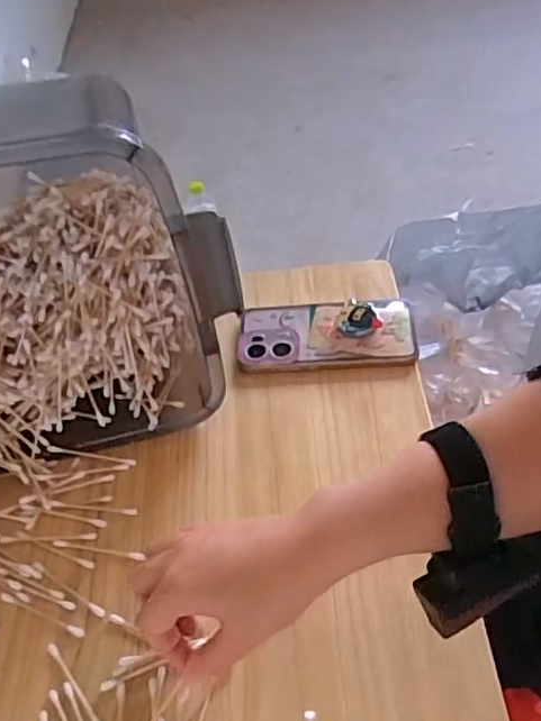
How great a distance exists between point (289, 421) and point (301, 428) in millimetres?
13

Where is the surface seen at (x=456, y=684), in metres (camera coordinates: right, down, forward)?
(0.119, 0.207, 0.401)

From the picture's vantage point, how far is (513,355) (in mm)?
1151

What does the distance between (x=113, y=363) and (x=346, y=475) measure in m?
0.205

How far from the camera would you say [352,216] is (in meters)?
1.768

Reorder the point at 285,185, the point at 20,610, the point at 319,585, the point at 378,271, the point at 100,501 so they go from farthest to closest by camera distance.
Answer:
1. the point at 285,185
2. the point at 378,271
3. the point at 100,501
4. the point at 20,610
5. the point at 319,585

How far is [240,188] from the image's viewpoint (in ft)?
5.608

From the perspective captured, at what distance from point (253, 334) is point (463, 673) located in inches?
13.22

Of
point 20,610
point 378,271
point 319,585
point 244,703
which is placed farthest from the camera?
point 378,271

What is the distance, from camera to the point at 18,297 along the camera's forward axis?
53.2 cm

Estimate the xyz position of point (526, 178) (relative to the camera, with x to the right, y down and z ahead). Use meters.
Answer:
(0.659, -0.467, 1.662)

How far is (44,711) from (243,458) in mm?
220

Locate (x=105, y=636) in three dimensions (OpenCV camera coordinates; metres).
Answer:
(-0.110, 0.187, 0.445)

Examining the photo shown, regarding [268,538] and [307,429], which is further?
[307,429]

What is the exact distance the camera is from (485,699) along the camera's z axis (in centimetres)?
39.1

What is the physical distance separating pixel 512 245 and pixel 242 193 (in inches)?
29.14

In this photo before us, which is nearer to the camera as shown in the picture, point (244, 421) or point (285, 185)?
point (244, 421)

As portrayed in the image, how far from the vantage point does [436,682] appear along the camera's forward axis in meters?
0.404

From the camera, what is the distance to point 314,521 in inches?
13.98

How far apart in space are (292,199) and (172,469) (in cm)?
128.3

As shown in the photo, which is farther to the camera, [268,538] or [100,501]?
[100,501]

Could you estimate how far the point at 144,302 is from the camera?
1.781 feet

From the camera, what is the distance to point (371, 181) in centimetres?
180.0
